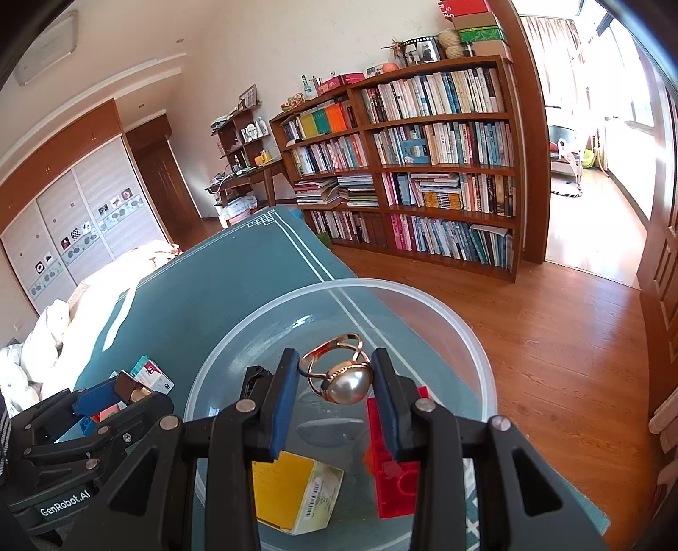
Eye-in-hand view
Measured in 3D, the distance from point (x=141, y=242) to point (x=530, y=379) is 3.89 m.
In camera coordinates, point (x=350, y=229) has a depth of 1.80 m.
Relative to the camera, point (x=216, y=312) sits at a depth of 0.32 m.
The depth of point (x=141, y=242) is 2.68 m.
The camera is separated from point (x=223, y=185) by 2.02 m.
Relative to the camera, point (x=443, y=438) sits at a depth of 0.06 m.
